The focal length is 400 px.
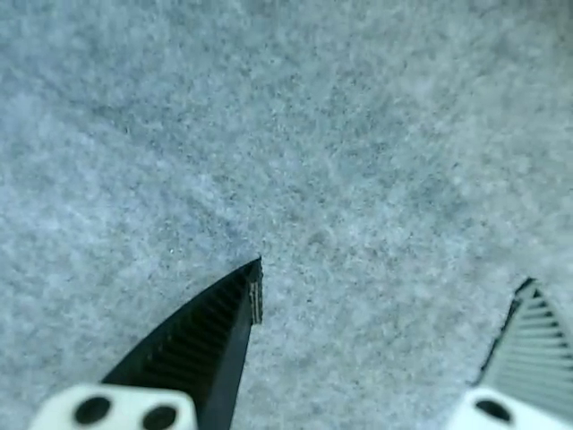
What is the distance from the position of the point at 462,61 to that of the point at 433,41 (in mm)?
10

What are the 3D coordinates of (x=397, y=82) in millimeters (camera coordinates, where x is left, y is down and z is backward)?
(-32, -38, -115)

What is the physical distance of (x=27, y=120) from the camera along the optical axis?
11.2cm

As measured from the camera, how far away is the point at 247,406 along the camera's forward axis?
0.468 ft

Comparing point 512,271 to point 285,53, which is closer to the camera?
point 285,53

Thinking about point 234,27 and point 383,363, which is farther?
point 383,363

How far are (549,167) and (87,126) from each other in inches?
5.41

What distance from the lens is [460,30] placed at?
0.113 meters

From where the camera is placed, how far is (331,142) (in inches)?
4.68

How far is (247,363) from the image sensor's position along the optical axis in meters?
0.139

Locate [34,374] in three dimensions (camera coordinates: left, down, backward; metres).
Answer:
(0.084, 0.053, -0.135)

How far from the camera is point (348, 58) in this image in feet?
0.371

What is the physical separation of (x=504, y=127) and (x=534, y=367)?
0.070m

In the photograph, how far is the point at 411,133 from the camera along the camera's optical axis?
0.120 meters

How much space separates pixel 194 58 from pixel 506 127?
0.092 m

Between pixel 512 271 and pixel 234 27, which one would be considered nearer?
pixel 234 27

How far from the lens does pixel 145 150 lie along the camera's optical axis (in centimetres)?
11.7

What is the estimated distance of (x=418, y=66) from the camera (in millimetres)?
115

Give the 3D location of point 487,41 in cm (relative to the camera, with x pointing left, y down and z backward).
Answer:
(-5.6, -4.9, -11.4)

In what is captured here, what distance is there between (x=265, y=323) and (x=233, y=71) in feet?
0.260

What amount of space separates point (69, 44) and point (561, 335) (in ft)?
0.458
